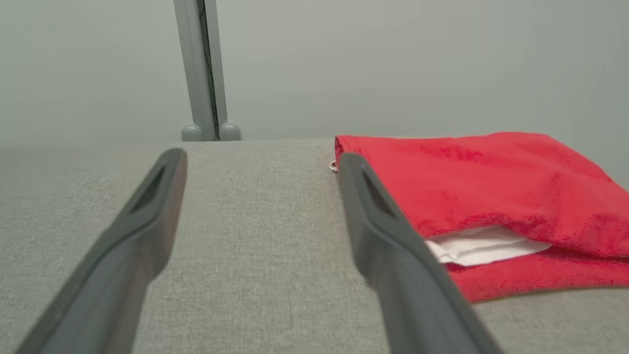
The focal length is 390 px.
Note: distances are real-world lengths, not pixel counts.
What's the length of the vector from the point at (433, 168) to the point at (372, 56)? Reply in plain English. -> The straight-line distance between the point at (433, 168) and the point at (372, 56) is 39.6 centimeters.
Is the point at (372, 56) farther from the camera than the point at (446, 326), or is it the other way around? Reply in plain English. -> Checking the point at (372, 56) against the point at (446, 326), the farther from the camera turns out to be the point at (372, 56).
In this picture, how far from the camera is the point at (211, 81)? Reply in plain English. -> As far as I can tell, the point at (211, 81) is 66.5 centimeters from the camera.
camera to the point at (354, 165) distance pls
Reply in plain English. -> Along the camera's viewing axis, the point at (354, 165) is 9.9 centimeters out.
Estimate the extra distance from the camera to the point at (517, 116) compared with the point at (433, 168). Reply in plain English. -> The point at (517, 116) is more remote from the camera than the point at (433, 168) by 42.4 centimeters.
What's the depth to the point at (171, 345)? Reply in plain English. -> Along the camera's viewing axis, the point at (171, 345) is 20.6 centimeters out.
